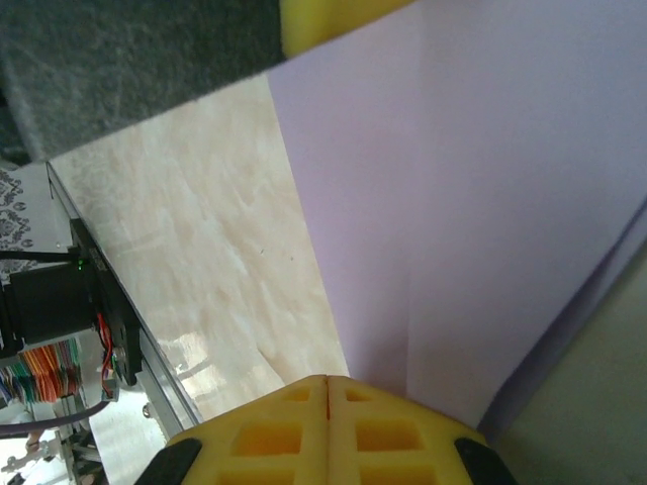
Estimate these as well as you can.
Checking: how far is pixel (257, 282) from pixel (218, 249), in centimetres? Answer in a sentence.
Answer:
Pixel (257, 282) and pixel (218, 249) are 2.9 cm apart.
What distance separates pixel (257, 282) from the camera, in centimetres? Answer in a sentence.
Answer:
In this image, the depth of pixel (257, 282) is roughly 13.5 cm.
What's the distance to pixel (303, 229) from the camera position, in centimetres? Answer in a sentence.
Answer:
Seen from the camera, pixel (303, 229) lies at a depth of 10.9 cm.
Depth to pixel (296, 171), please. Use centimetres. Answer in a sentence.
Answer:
Measured from the camera, pixel (296, 171) is 10.7 cm away.
